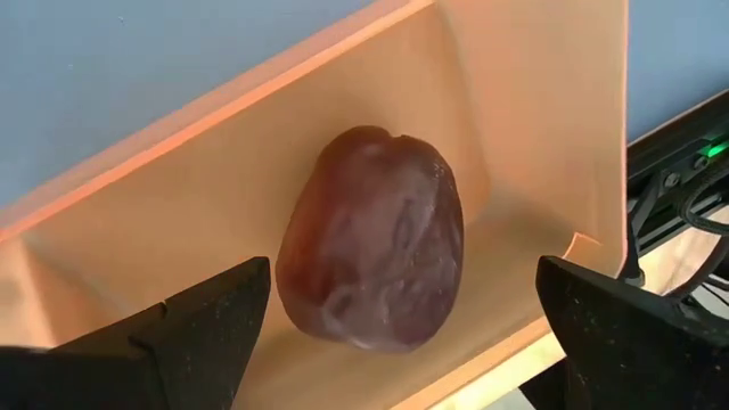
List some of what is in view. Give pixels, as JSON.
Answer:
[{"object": "dark red fruit", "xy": [370, 238]}]

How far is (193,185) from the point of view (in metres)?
0.16

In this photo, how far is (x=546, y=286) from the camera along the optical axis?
0.10m

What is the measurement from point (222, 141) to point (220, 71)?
0.03m

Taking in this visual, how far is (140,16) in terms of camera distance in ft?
0.42

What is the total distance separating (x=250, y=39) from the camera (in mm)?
145

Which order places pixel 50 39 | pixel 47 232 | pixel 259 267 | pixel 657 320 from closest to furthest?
pixel 657 320
pixel 259 267
pixel 50 39
pixel 47 232

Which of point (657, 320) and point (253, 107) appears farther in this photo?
point (253, 107)

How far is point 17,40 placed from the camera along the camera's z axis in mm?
122

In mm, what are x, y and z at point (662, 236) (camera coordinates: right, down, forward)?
(214, 22, 263)

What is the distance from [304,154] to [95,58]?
0.08 metres

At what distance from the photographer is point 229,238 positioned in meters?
0.17

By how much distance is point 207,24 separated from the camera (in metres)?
0.14

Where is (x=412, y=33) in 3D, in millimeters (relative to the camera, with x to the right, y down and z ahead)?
(19, -73, 155)

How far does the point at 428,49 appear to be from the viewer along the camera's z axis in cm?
16.1

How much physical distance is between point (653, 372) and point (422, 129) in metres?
0.13

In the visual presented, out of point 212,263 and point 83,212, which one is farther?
point 212,263

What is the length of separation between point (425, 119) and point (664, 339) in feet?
0.43
